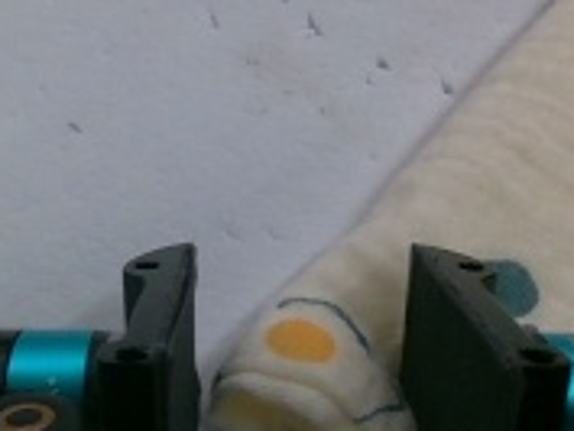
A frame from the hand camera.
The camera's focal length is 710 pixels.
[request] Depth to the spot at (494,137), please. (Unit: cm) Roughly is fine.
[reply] 12 centimetres
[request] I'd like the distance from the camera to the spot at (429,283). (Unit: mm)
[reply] 89 millimetres
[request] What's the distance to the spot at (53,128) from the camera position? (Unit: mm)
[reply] 127 millimetres
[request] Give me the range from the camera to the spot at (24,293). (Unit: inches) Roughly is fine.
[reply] 4 inches
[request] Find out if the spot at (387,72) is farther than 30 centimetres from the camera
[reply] No
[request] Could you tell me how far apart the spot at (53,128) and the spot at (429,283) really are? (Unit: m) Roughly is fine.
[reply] 0.08 metres
